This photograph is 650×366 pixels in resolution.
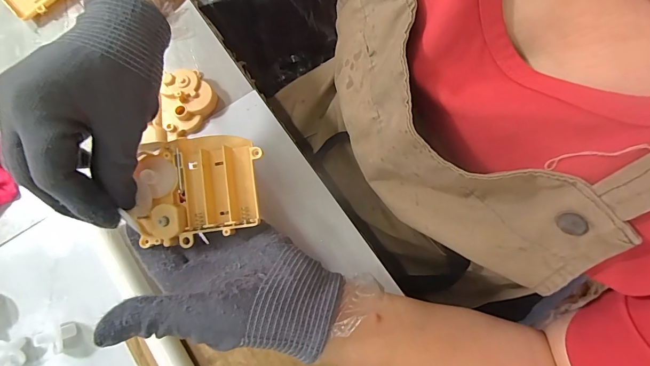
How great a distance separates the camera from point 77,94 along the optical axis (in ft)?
0.621

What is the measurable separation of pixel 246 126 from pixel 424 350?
0.784 feet

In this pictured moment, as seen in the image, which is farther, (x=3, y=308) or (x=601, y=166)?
(x=3, y=308)

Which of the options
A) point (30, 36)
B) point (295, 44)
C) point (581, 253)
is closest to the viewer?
point (581, 253)

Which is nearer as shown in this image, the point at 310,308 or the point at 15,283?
the point at 310,308

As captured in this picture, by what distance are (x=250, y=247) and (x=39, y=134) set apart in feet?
0.421

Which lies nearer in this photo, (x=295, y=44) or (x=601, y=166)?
(x=601, y=166)

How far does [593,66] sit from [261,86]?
0.574 m

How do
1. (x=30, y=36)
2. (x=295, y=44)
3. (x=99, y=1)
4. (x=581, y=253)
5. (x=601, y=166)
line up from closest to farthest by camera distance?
(x=601, y=166) → (x=581, y=253) → (x=99, y=1) → (x=30, y=36) → (x=295, y=44)

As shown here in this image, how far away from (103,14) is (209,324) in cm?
18.5

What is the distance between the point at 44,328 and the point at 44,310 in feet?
0.046

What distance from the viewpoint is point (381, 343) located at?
22.0 centimetres

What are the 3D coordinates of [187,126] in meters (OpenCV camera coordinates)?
(-0.127, -0.052, 0.334)

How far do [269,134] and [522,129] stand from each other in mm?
217

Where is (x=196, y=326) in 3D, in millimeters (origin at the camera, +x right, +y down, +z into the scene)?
(-69, 77, 193)

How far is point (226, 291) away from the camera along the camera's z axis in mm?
202

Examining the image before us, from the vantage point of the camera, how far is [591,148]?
0.555 ft

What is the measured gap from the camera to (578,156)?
174 millimetres

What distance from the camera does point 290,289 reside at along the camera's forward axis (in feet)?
0.693

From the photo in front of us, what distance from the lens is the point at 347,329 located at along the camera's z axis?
212mm

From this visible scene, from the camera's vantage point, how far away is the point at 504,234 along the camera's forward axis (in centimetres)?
20.9

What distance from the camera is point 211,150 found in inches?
10.11

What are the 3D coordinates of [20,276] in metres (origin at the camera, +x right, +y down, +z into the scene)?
(-0.258, 0.079, 0.305)
